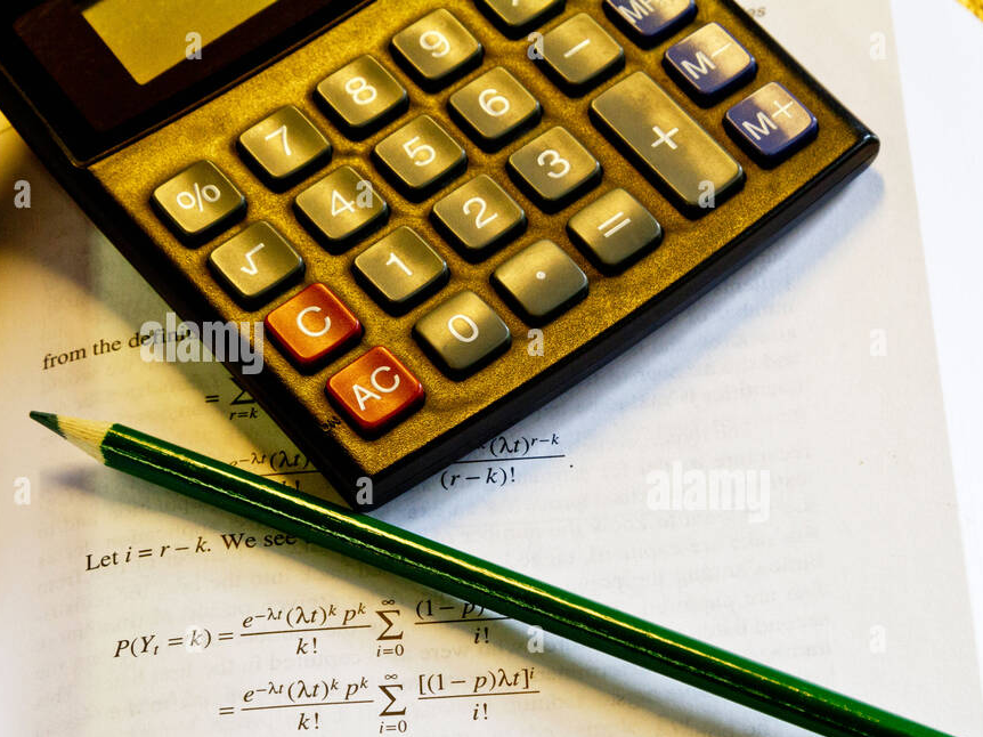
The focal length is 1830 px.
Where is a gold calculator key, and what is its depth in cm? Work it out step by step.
Position in the image: (462, 334)
Opposite edges: (415, 334), (511, 333)
Size in the image = sqrt((511 - 415)^2 + (334 - 333)^2) = 96 px
Physical size ≈ 1.5 cm
Depth = focal length * physical size / size in the image = 1830 * 1.5 / 96 = 28.6 cm
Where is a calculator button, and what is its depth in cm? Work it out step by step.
Position in the image: (667, 143)
Opposite edges: (609, 89), (723, 195)
Size in the image = sqrt((723 - 609)^2 + (195 - 89)^2) = 156 px
Physical size ≈ 2.6 cm
Depth = focal length * physical size / size in the image = 1830 * 2.6 / 156 = 30.5 cm
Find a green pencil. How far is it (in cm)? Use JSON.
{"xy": [555, 613], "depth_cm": 27.9}
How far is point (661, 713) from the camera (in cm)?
28.4
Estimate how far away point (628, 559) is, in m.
0.294
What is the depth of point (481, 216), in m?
0.298
